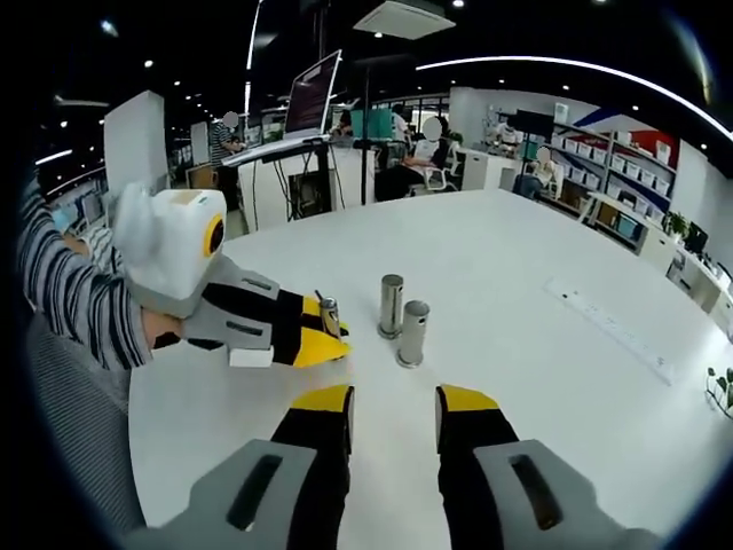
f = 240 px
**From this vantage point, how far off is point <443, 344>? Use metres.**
Approximately 0.235m.

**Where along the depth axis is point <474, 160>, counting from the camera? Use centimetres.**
Approximately 294.6cm.

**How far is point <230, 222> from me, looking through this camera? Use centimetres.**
Approximately 253.5cm.

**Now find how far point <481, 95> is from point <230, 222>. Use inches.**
Approximately 230.0in.

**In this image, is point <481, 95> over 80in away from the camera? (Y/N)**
Y.

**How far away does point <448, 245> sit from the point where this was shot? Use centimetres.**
Approximately 41.7cm.

